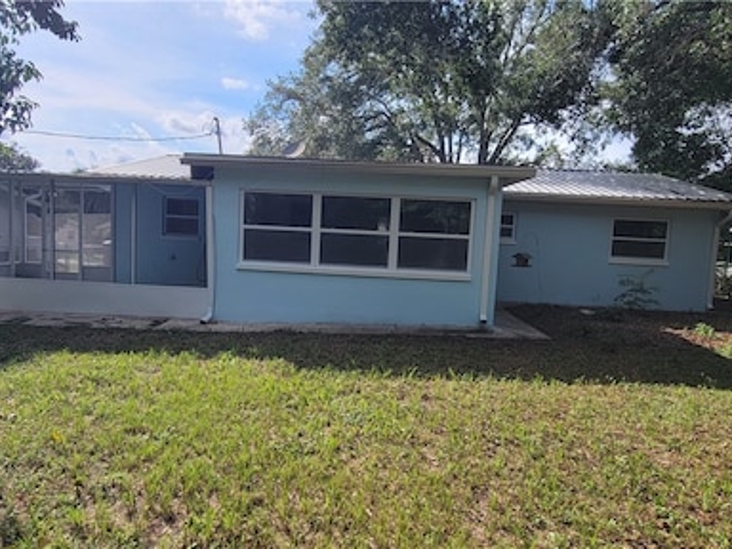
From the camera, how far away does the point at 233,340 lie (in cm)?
776

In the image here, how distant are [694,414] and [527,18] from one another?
1807 centimetres

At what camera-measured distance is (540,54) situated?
703 inches

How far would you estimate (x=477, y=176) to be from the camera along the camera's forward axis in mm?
8311

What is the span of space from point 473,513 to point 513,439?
1.17 metres

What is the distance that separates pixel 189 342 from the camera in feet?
24.9

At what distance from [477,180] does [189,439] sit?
234 inches

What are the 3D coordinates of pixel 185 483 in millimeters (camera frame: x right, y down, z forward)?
(-1157, 1340, 3551)

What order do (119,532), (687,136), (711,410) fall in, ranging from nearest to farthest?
(119,532)
(711,410)
(687,136)

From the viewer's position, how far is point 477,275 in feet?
29.0

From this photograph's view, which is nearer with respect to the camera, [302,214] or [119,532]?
[119,532]

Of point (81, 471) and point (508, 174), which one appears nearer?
point (81, 471)

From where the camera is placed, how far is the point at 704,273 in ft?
40.4

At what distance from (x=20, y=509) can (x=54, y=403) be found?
1709mm

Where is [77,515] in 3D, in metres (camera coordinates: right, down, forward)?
(-1.68, 1.40, 3.21)

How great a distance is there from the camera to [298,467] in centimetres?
377

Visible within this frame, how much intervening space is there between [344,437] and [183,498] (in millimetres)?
1322

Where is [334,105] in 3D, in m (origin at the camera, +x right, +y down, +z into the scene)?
(-1.17, -6.27, 20.56)

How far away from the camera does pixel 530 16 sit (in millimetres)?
19583

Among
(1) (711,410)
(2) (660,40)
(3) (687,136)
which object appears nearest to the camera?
(1) (711,410)

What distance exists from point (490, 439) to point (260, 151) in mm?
21670

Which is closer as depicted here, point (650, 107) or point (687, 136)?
point (650, 107)

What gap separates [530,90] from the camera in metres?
17.8
